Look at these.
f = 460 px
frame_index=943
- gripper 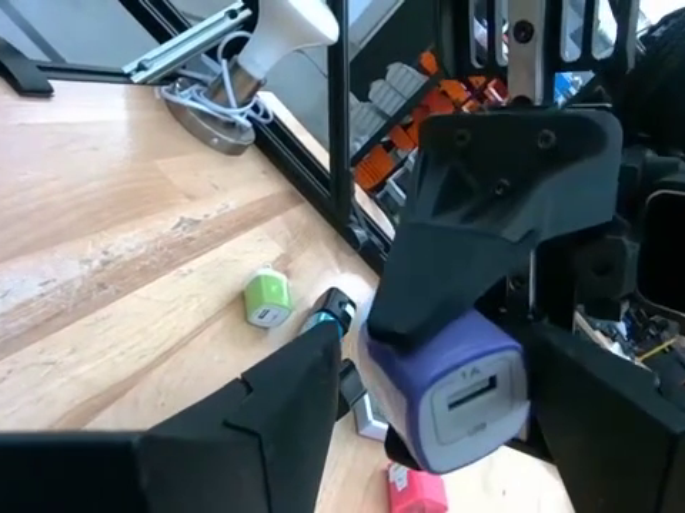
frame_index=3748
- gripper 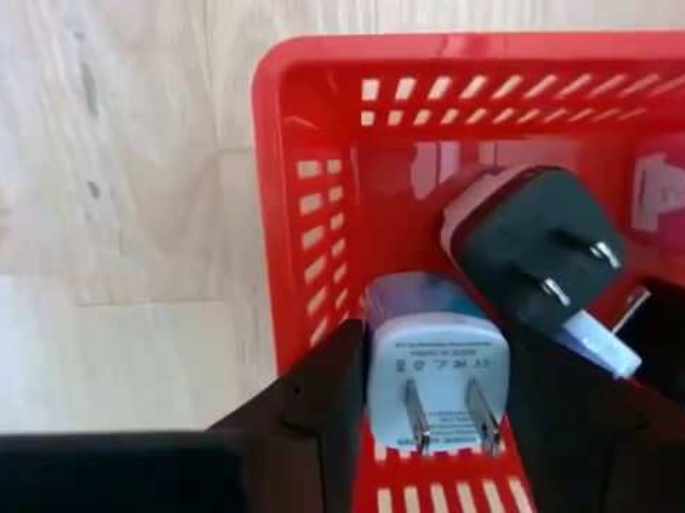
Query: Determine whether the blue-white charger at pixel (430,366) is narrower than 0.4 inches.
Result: Nope.
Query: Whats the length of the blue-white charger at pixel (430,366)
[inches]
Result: 1.5 inches.
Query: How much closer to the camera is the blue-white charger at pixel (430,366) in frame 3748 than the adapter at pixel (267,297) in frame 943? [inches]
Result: 10.1 inches.
